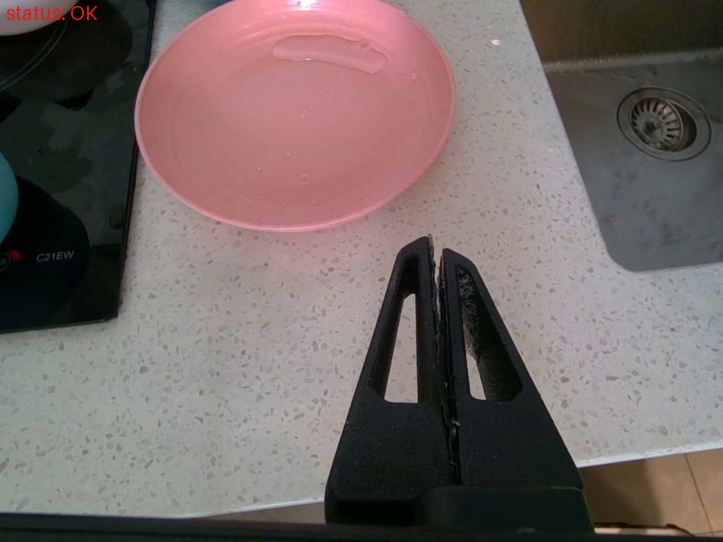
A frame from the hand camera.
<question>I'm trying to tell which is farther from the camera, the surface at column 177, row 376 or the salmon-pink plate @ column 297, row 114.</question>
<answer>salmon-pink plate @ column 297, row 114</answer>
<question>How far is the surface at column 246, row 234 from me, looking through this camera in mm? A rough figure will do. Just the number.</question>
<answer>305</answer>
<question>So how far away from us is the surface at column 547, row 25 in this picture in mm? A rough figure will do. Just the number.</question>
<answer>585</answer>
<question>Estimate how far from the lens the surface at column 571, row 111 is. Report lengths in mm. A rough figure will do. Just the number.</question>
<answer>606</answer>
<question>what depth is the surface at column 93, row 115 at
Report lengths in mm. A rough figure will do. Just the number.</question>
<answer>355</answer>
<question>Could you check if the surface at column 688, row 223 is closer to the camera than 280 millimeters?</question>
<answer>no</answer>
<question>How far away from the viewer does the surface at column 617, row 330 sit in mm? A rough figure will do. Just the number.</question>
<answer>266</answer>
